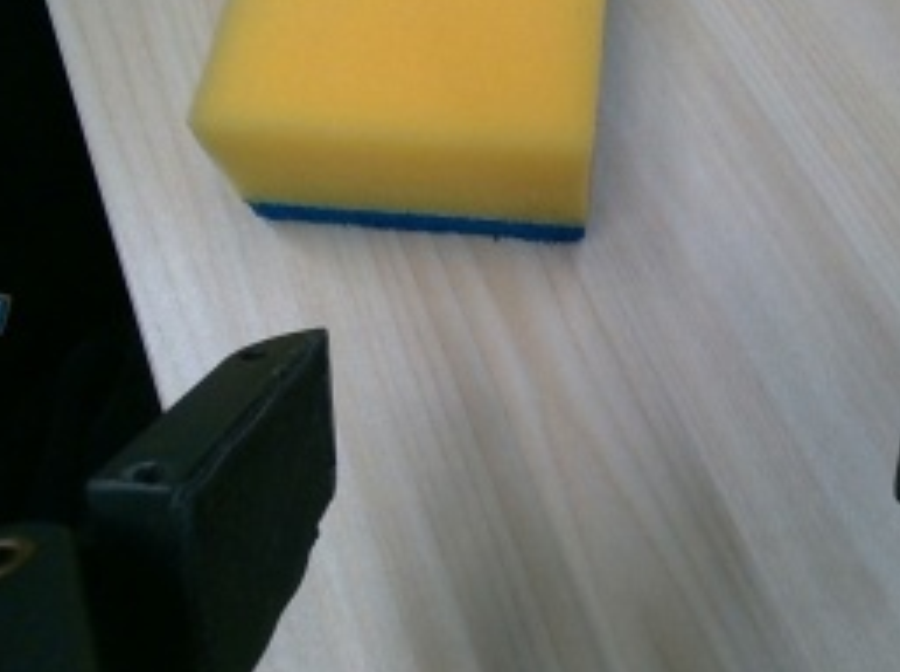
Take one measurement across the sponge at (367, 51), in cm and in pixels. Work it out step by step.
Actual size ≈ 6.9 cm
Edges: (214, 39), (601, 70)
Apparent size = √((601 − 214)² + (70 − 39)²) = 388 px
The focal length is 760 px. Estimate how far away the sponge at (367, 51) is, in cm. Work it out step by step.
Depth = focal length × actual size ÷ apparent size = 760 × 6.9 ÷ 388 = 13.5 cm
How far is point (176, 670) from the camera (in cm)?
6.3
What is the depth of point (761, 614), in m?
0.13
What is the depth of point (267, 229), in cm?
15.9
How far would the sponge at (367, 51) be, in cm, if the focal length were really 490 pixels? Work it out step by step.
Depth = focal length × actual size ÷ apparent size = 490 × 6.9 ÷ 388 = 8.7 cm
